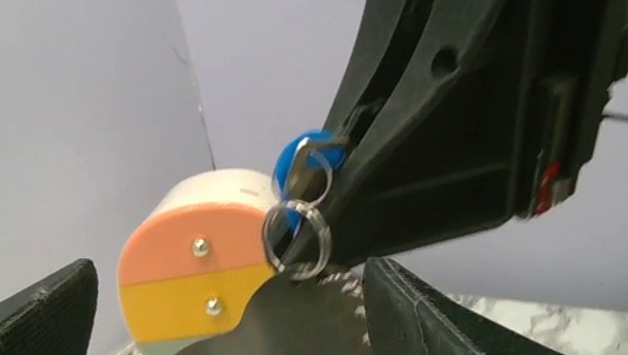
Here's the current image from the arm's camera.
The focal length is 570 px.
the point at (503, 46) camera range - 6.5 inches
the point at (538, 102) range from camera - 6.7 inches
the point at (110, 89) distance to camera - 33.2 inches
the point at (554, 303) camera range - 32.9 inches
the point at (201, 196) range from camera - 25.4 inches
estimated depth of the point at (542, 33) - 6.4 inches
